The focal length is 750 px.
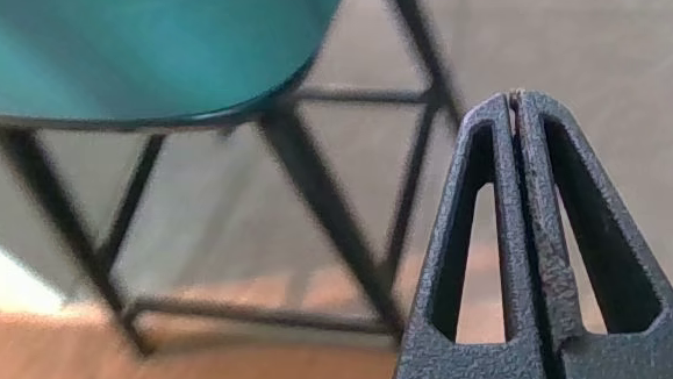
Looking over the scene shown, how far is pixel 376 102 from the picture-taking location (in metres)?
1.06

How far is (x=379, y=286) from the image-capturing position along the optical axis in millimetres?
797

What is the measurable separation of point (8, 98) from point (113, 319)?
52.0 cm

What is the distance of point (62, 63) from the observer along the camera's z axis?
1.549ft

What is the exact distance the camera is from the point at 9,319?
1.19m

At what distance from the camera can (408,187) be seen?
0.92m

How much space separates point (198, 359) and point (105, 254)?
221 mm

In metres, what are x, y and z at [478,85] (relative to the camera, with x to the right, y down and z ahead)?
(0.235, -0.172, 1.210)

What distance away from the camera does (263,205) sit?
1.18m

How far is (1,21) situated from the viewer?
0.43 meters

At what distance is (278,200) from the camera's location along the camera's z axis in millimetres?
1173

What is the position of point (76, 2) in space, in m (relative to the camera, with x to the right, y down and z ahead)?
(-0.134, -0.098, 0.411)

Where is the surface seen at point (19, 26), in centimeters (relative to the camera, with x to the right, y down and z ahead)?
(-17.2, -9.1, 43.7)

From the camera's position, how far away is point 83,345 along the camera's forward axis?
1.13 metres
